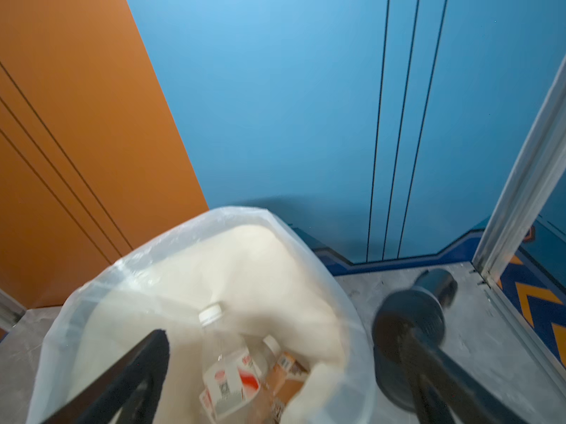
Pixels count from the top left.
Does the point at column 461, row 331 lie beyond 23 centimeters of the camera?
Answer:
yep
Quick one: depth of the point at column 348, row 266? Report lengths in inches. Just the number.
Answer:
22.7
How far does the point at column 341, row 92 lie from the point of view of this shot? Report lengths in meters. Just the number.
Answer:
0.352
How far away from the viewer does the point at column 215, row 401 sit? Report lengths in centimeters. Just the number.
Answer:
27.7
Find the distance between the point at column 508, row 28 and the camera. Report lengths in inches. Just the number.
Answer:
12.1
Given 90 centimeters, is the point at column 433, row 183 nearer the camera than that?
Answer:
yep
